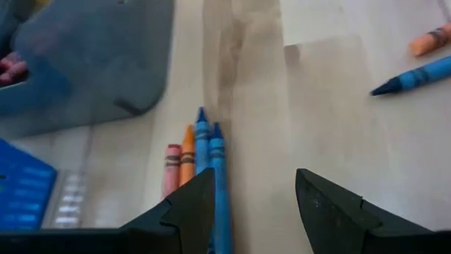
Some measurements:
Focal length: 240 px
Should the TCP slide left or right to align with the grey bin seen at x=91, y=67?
left
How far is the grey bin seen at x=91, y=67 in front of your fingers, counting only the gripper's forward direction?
2.8 cm
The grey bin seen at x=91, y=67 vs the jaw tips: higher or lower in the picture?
higher
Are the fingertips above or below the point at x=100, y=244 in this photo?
above
